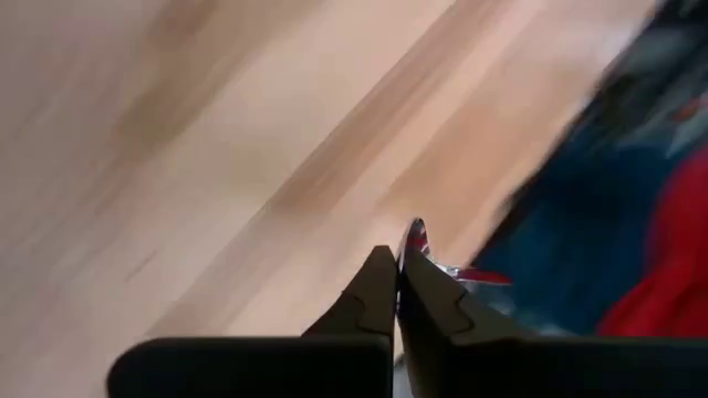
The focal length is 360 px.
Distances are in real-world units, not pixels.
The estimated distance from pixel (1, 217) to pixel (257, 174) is 2.2 inches.
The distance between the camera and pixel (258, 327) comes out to 5.5 inches.
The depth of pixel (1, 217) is 2.8 inches.
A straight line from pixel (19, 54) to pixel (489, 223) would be 10.1 inches long.
